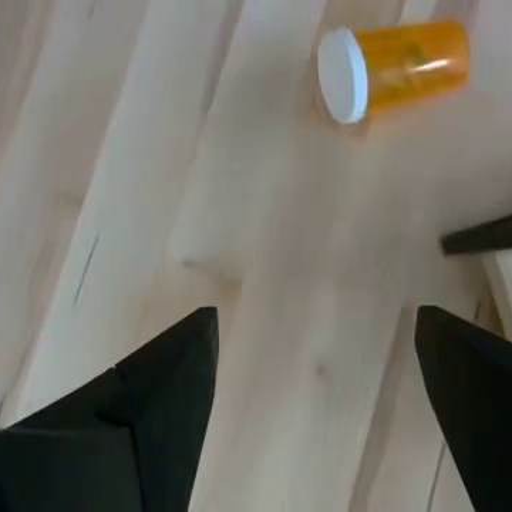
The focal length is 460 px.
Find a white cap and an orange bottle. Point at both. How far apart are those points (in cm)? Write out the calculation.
White cap: pixel (342, 80), depth ≈ 22.3 cm
Orange bottle: pixel (393, 66), depth ≈ 21.9 cm
Difference in the image plane ≈ 2.4 cm
Depth difference = 22.3 - 21.9 = 0.4 cm
Total distance = √(difference in the image plane² + depth difference²) = √(2.4² + 0.4²) = 2.4 cm
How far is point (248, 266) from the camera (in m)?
0.241
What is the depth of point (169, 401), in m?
0.070
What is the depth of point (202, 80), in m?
0.241
